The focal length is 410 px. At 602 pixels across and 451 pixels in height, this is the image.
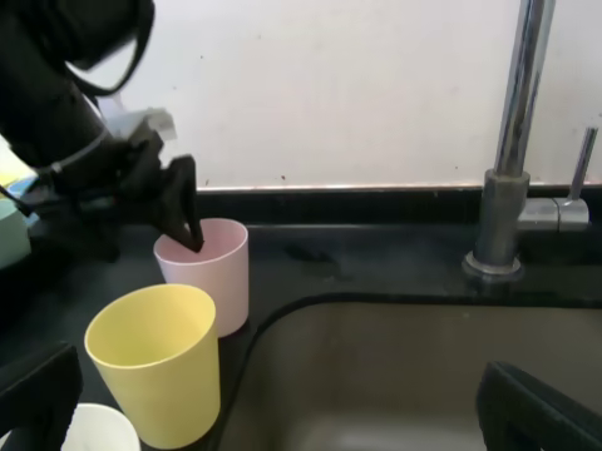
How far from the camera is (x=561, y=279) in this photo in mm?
381

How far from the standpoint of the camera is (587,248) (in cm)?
42.1

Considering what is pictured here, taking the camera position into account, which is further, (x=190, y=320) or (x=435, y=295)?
(x=435, y=295)

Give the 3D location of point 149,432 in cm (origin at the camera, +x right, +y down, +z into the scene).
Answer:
(-9.1, 12.5, 23.9)

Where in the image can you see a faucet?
(513, 149)

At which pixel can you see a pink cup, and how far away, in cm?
[218,271], 30.4 cm

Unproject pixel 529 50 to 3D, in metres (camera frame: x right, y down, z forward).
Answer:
(0.176, -0.135, 0.326)

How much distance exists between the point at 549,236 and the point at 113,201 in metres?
0.36

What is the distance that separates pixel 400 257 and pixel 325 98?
187 millimetres

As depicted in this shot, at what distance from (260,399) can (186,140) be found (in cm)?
32.4

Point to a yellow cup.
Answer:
[157,351]

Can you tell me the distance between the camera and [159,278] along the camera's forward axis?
0.42 meters

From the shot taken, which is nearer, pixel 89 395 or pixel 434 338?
pixel 89 395

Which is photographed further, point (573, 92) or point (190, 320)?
point (573, 92)

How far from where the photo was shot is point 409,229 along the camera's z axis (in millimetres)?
469

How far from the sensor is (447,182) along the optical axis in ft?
1.53

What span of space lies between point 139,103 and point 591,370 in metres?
0.50

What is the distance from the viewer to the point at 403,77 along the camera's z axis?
427mm

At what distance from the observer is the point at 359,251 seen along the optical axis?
1.447 feet

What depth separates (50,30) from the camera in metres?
0.23
